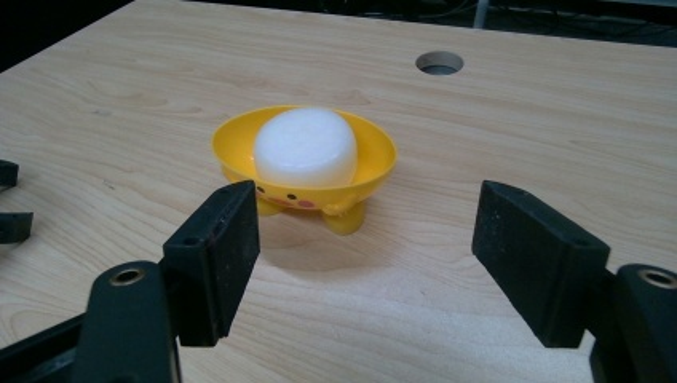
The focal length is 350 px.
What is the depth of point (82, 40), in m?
0.510
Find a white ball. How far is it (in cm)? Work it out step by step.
Pixel: (304, 146)
Opposite edges: (254, 147), (355, 147)
Span in pixels = 355 - 254 = 101 px
True span ~ 6.2 cm
Distance = focal length * true span / span in pixels = 350 * 6.2 / 101 = 21.5 cm
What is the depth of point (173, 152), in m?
0.320
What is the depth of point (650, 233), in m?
0.219
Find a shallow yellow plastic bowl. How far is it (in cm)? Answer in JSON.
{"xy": [337, 201], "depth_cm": 20.5}
